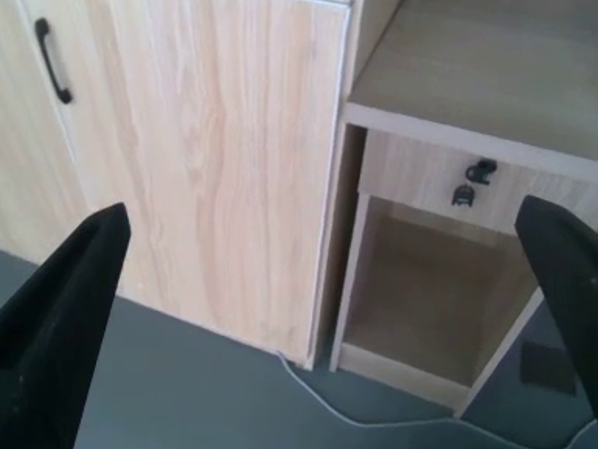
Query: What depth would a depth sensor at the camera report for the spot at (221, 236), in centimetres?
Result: 83.8 cm.
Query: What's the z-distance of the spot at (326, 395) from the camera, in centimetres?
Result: 105.9 cm.
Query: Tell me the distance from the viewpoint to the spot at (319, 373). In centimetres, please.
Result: 108.8 cm.
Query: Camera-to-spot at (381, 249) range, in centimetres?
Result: 115.6 cm.
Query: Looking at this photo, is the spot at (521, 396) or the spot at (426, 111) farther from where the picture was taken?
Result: The spot at (521, 396).
